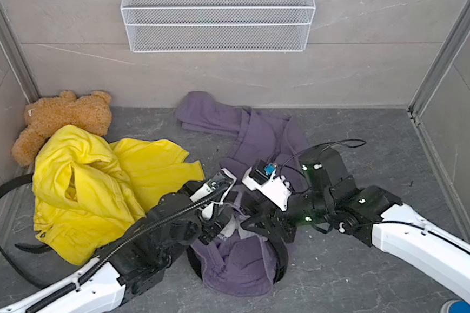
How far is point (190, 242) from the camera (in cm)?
64.4
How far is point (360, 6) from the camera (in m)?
1.00
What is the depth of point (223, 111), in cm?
120.3
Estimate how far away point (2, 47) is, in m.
1.05
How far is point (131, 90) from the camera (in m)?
1.21
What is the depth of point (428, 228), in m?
0.53
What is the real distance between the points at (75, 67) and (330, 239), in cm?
83.9
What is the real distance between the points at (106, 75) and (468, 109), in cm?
100.3
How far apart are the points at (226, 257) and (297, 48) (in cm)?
52.7
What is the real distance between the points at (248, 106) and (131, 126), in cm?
35.8
